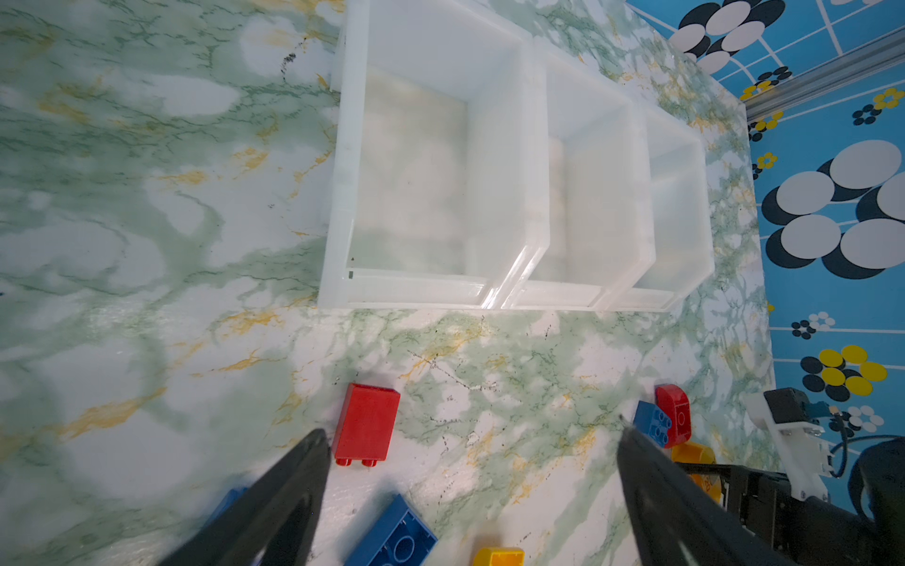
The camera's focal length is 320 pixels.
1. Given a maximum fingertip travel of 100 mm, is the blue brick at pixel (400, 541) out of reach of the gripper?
Yes.
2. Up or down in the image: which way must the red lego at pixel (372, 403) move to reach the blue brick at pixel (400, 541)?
down
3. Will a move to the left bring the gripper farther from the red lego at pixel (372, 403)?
No.
